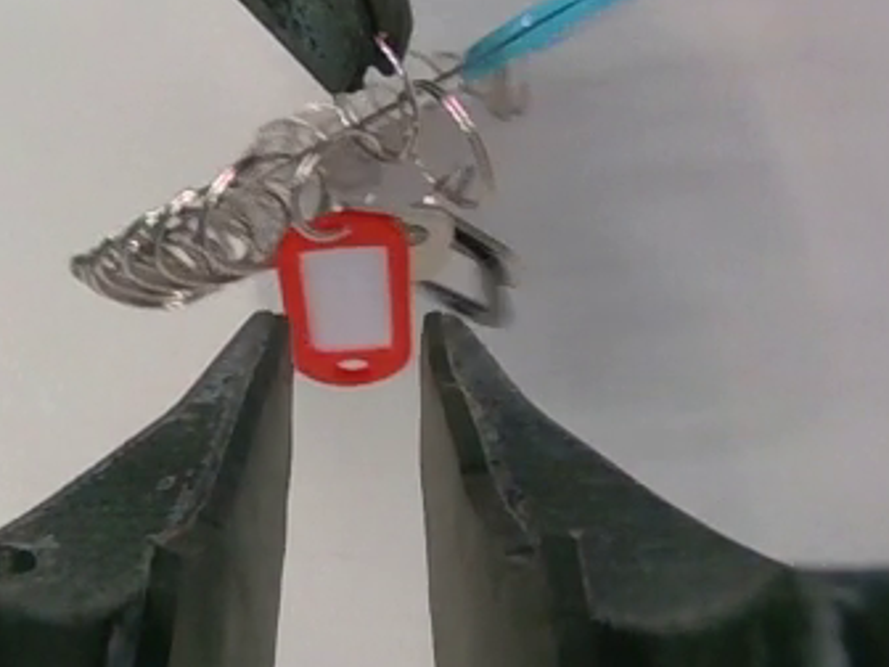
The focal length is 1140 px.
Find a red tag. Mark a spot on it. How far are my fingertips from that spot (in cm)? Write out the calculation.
Where the fingertips would meet: pixel (353, 339), depth ≈ 14.9 cm
Red tag: pixel (345, 271), depth ≈ 18.0 cm
Ahead = object depth − fingertip depth = 18.0 − 14.9 = 3.1 cm
Right of the fingertips ≈ -0.2 cm
Down from the fingertips ≈ -0.7 cm
Distance = √(ahead² + right² + down²) = √(3.1² + (-0.2)² + (-0.7)²) = 3.2 cm
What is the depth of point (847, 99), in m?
0.37
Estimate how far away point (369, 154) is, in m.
0.18
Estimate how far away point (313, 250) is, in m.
0.18
